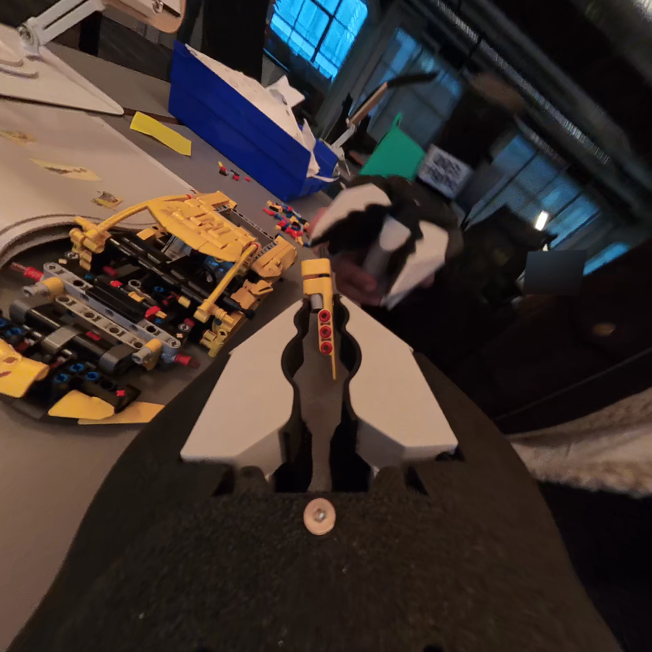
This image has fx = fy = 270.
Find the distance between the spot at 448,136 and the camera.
Roughly 21.6 cm from the viewpoint.

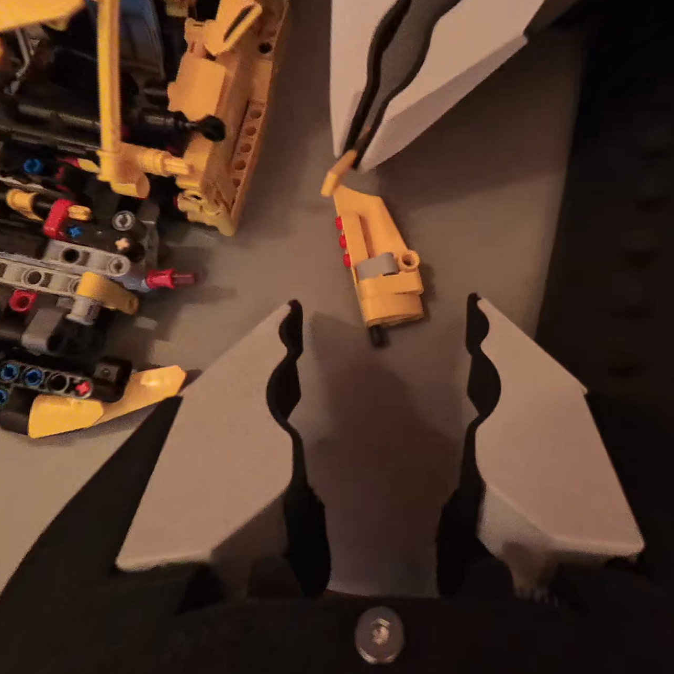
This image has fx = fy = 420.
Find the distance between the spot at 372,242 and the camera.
Roughly 16.4 cm from the viewpoint.

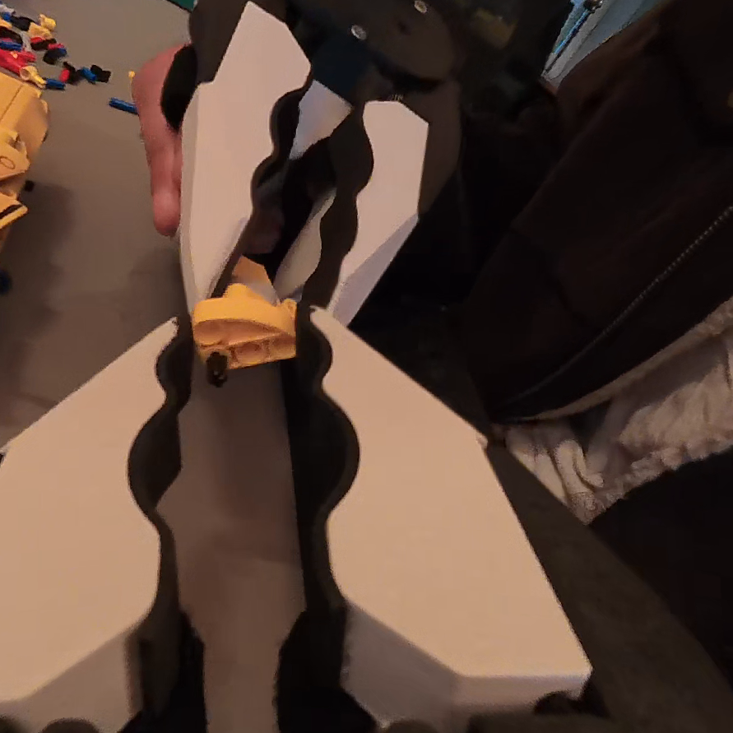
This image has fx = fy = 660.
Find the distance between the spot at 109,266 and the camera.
Roughly 28.8 cm from the viewpoint.

